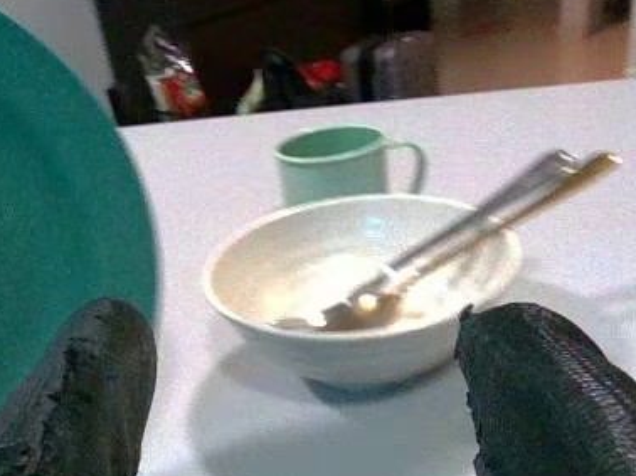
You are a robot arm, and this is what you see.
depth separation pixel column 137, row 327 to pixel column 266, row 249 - 306 millimetres.
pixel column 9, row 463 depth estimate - 58 millimetres.
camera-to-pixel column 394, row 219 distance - 414 millimetres.
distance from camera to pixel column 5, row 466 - 58 millimetres.
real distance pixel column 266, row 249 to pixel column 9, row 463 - 342 millimetres.
